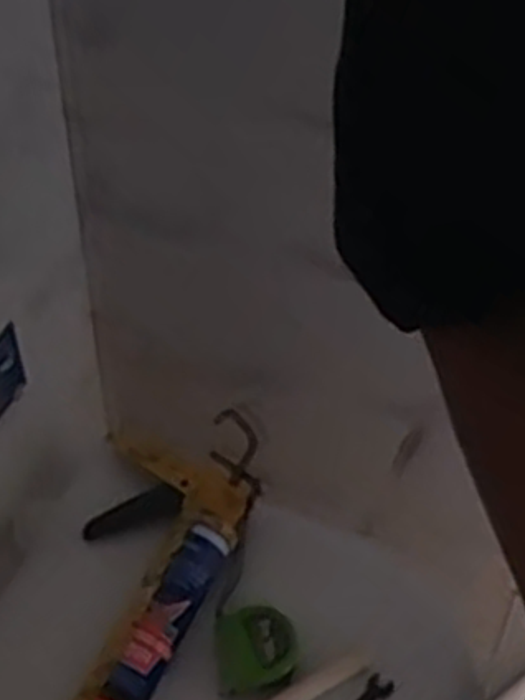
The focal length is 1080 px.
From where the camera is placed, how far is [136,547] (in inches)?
39.41

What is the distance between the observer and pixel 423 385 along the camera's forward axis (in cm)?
119.1

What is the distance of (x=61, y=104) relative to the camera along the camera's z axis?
1.14 metres

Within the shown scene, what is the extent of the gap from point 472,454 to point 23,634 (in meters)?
0.61

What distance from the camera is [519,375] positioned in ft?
1.47

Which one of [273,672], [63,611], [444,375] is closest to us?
[444,375]

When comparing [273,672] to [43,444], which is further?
[43,444]

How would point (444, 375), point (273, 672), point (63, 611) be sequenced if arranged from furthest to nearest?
point (63, 611), point (273, 672), point (444, 375)

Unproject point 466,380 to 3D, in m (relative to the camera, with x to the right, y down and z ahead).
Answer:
(0.085, 0.013, 0.445)

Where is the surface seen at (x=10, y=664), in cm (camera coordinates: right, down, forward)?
(-21.9, 27.5, 93.1)

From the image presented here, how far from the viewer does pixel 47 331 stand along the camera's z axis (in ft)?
4.10

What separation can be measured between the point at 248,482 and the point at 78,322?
1.550 feet

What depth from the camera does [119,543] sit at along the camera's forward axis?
3.249 feet

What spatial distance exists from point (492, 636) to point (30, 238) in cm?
80.7

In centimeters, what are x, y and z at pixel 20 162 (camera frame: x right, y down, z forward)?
(-24.3, -18.7, 110.9)

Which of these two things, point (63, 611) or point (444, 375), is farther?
point (63, 611)

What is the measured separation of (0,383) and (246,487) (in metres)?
0.23

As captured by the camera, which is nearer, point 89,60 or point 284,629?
point 284,629

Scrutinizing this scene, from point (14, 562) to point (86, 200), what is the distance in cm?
41.8

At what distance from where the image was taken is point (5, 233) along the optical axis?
110.9 centimetres

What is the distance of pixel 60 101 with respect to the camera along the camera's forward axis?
1.14m

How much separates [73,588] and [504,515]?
0.61m

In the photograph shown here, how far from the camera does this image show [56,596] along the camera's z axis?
95.3 centimetres
